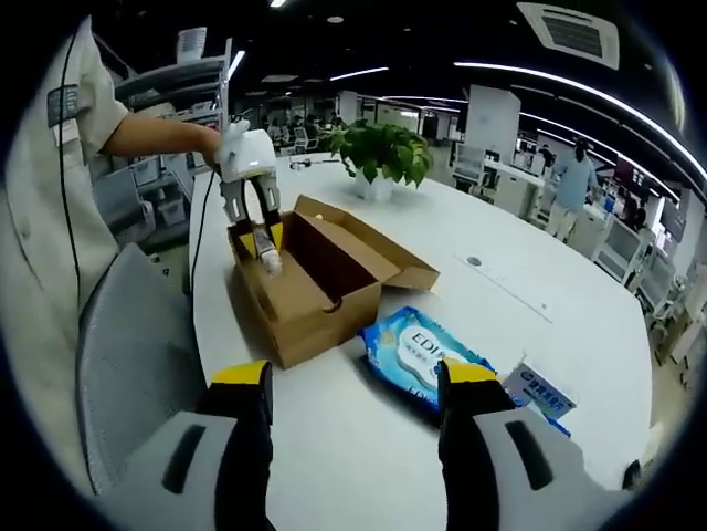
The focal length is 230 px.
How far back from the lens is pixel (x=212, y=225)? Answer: 24.8 inches
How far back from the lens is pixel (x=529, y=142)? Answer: 152.8 inches
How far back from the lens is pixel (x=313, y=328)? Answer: 10.5 inches
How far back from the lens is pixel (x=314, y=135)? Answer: 200.2 inches
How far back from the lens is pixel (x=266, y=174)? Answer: 12.1 inches
